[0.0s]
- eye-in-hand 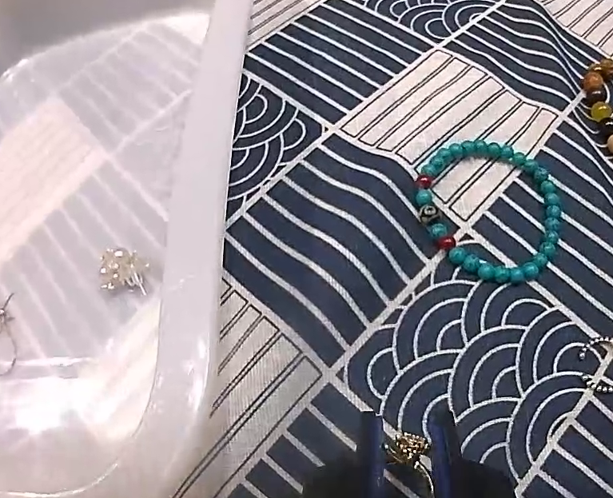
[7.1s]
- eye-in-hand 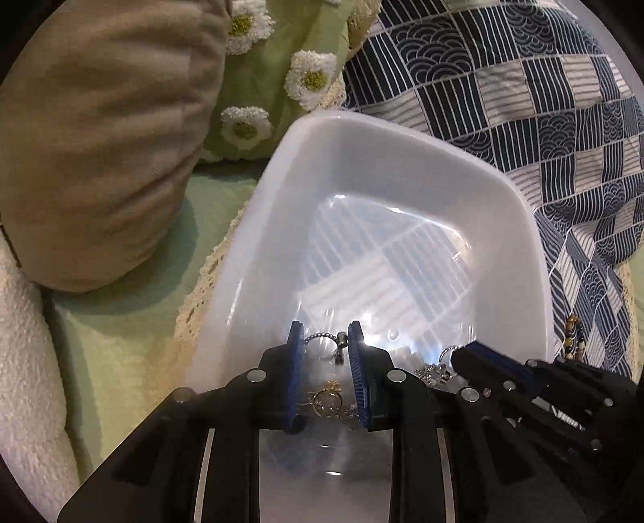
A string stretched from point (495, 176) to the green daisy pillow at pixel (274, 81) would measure 0.190 meters.
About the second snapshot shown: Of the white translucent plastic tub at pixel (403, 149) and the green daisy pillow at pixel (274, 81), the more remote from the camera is the white translucent plastic tub.
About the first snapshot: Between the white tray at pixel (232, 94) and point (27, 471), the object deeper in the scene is point (27, 471).
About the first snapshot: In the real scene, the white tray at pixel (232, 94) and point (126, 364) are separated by 0.101 meters, point to point.
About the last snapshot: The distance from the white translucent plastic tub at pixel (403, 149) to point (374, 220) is 0.066 meters.
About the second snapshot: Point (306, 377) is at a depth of 0.153 meters.
